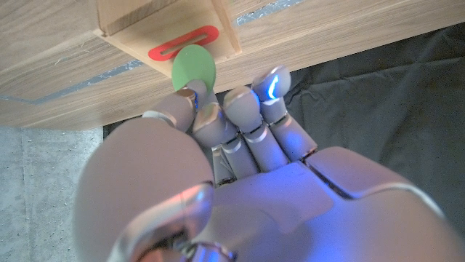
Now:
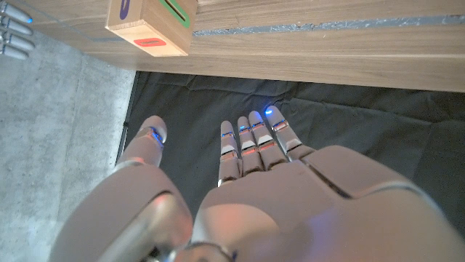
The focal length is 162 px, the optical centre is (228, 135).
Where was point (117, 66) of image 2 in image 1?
[75, 130]
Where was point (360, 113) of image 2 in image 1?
[387, 75]
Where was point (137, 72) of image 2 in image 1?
[105, 127]
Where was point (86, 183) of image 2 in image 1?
out of view
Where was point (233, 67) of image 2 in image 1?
[239, 73]
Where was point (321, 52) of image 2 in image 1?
[363, 10]
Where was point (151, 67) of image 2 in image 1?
[125, 113]
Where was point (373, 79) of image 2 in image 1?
[400, 31]
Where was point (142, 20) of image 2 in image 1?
out of view
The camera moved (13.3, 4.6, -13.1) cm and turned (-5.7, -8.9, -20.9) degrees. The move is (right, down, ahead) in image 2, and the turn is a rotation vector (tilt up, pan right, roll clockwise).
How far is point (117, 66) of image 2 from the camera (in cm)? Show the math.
In image 1: (75, 130)
Lens distortion: small, but non-square pixels can throw off triangulation
Depth ~ 80.2 cm
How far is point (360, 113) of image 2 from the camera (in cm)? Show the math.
In image 1: (387, 75)
Lens distortion: small, but non-square pixels can throw off triangulation
Depth ~ 49.1 cm
